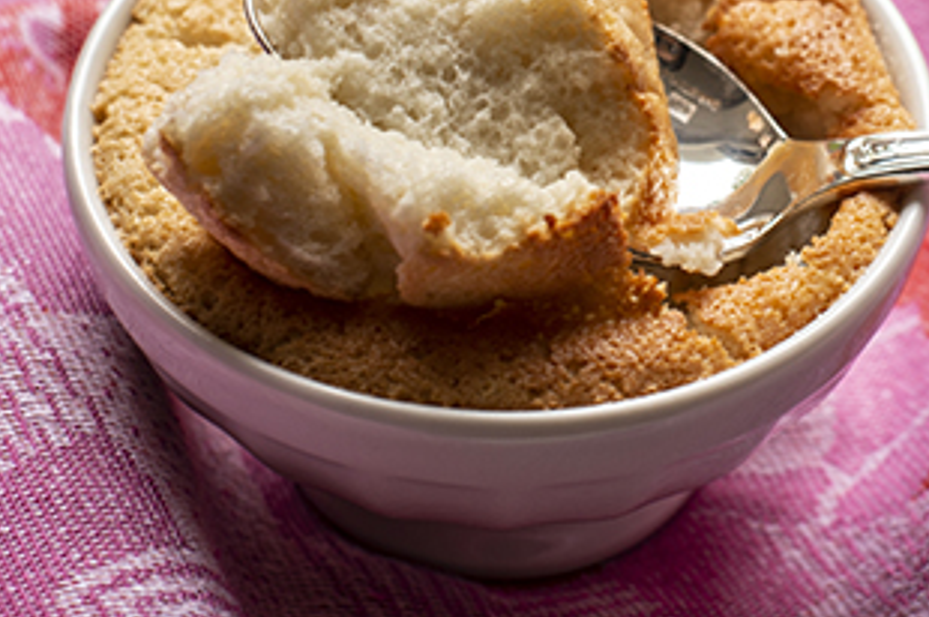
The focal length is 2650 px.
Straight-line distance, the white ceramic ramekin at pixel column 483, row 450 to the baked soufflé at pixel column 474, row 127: 0.036m.
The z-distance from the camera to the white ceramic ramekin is 0.257m.
